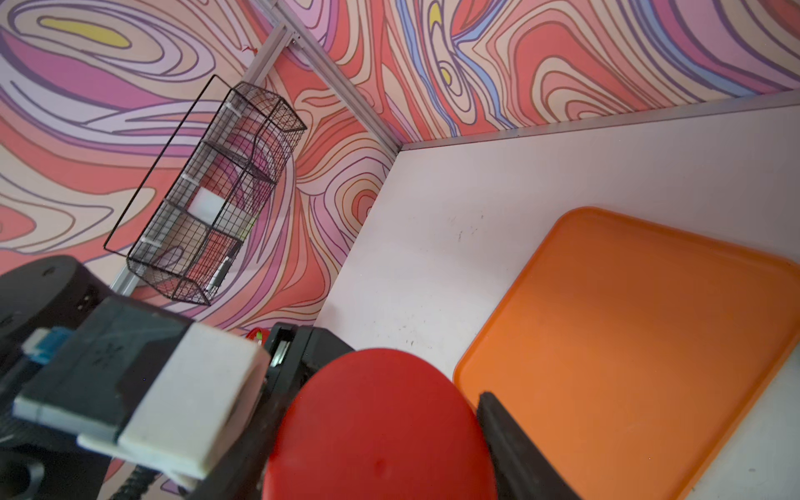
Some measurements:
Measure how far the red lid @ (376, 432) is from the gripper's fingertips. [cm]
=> 1.8 cm
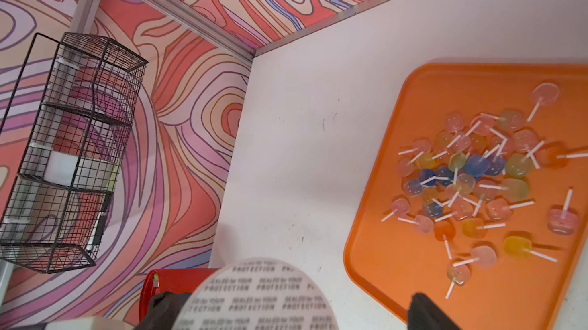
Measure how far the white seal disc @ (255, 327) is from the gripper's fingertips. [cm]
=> 1.9 cm
